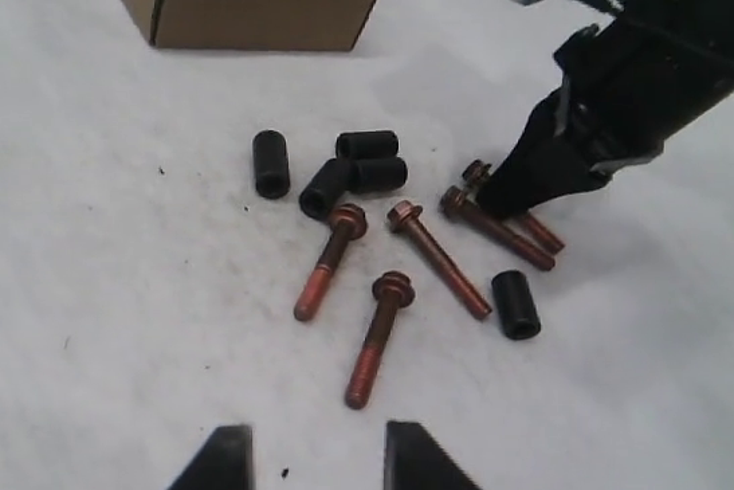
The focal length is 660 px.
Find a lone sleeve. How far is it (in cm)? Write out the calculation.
Pixel: (515, 304)
Endpoints: (504, 271), (525, 339)
Size in pixels = √((525 - 504)² + (339 - 271)²) = 71 px
Physical size ≈ 3.4 cm
Distance from the camera = focal length × physical size / size in pixels = 660 × 3.4 / 71 = 31.6 cm
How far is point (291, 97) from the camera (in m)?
0.359
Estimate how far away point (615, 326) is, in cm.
34.5
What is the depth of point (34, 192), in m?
0.258
